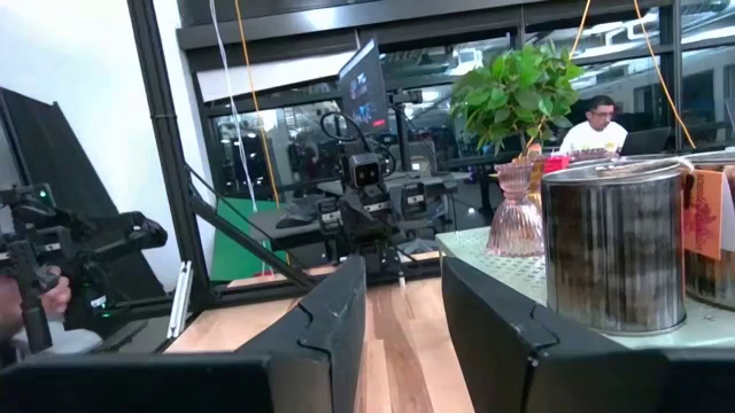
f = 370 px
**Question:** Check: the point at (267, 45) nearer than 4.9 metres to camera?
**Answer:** yep

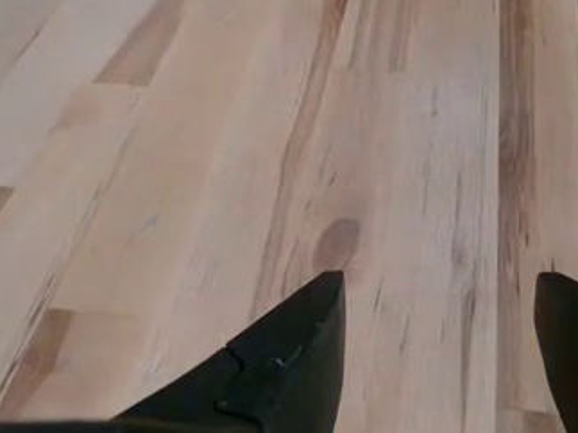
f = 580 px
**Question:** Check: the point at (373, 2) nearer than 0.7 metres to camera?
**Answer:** yep

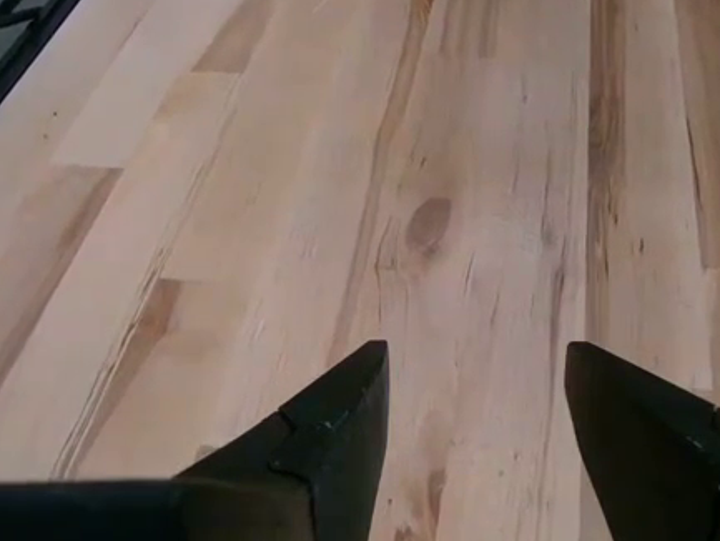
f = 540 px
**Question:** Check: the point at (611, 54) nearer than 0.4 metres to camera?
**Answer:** yep

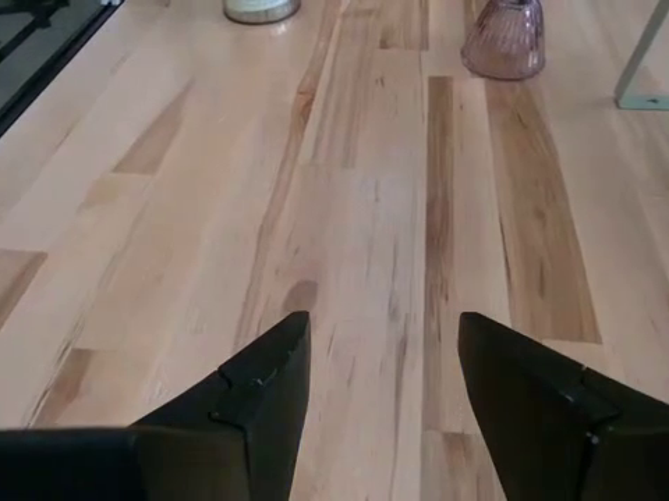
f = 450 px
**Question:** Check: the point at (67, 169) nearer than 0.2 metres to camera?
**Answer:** nope

